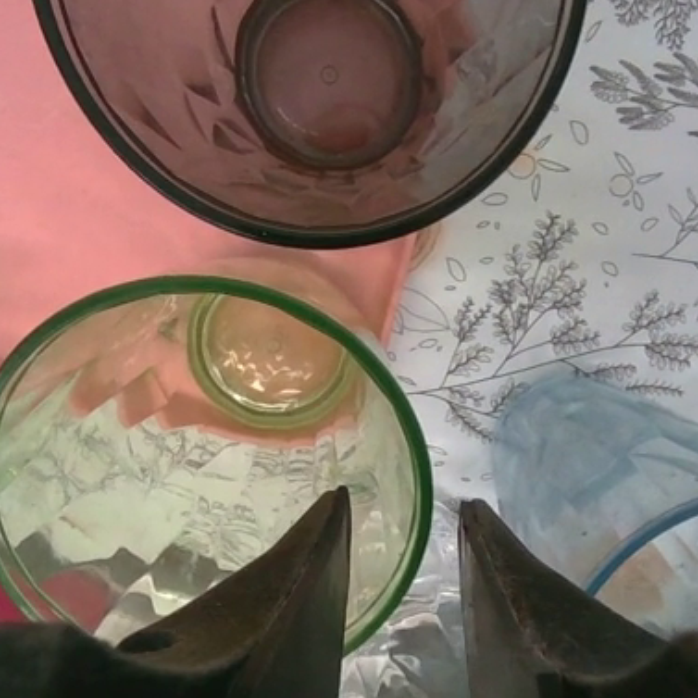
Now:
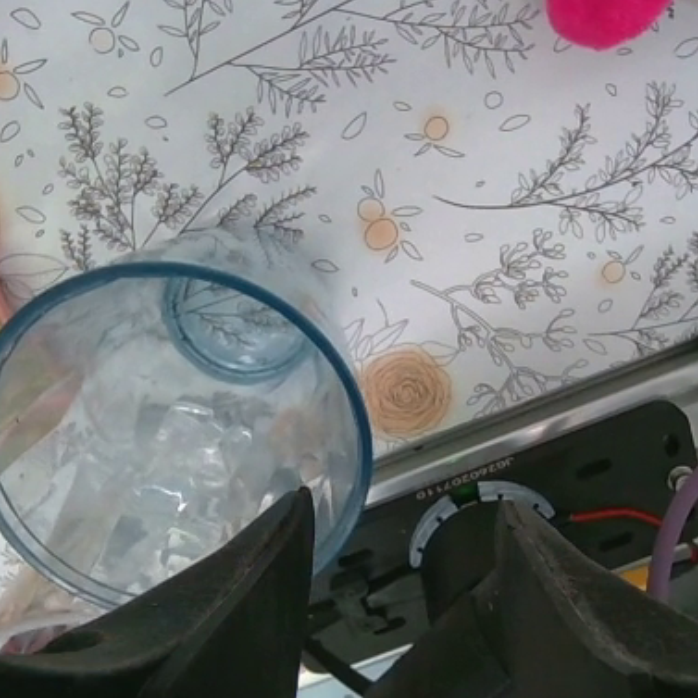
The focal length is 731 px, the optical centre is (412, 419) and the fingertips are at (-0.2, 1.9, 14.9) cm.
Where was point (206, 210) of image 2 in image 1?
[592, 356]
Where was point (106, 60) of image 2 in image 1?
[612, 200]
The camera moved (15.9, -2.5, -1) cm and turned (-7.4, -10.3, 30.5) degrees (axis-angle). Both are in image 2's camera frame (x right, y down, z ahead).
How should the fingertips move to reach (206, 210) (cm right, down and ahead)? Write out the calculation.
Match in image 1: (592, 356)
Lens distortion: small
Corrected for the turn = (592, 356) rotated by (7.4, 10.3, -30.5) degrees = (651, 130)
Disparity in x = 651 − 206 = 445 px
Pixels from centre = 651 − 412 = 239 px
Depth = (focal length × move right − pixels from centre × move ahead) / disparity = (731 × 15.9 − 239 × (-1)) / 445 = (11622.9 − (-239)) / 445 = 11861.9 / 445 = 26.7 cm
Right of the camera = (x − centre x) × depth / focal length = (206 − 412) × 26.7 / 731 = -7.5 cm
Down from the camera = (y − centre y) × depth / focal length = (210 − 419) × 26.7 / 731 = -7.6 cm
From the fingertips = (right, down, depth) − fingertips = (-7.5, -7.6, 26.7) − (-0.2, 1.9, 14.9) = (-7.3, -9.5, 11.8) cm
Between the fingers? no
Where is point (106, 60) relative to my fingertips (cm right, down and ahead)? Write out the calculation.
Match in image 1: (612, 200)
Lens distortion: small
Corrected for the turn = (612, 200) rotated by (7.4, 10.3, -30.5) degrees = (586, -36)
Disparity in x = 586 − 106 = 480 px
Pixels from centre = 586 − 412 = 174 px
Depth = (focal length × move right − pixels from centre × move ahead) / disparity = (731 × 15.9 − 174 × (-1)) / 480 = (11622.9 − (-174)) / 480 = 11796.9 / 480 = 24.6 cm
Right of the camera ≈ -10.4 cm
Down from the camera ≈ -12.2 cm
From the fingertips = (right, down, depth) − fingertips = (-10.4, -12.2, 24.6) − (-0.2, 1.9, 14.9) = (-10.2, -14.1, 9.7) cm
Between the fingers? no
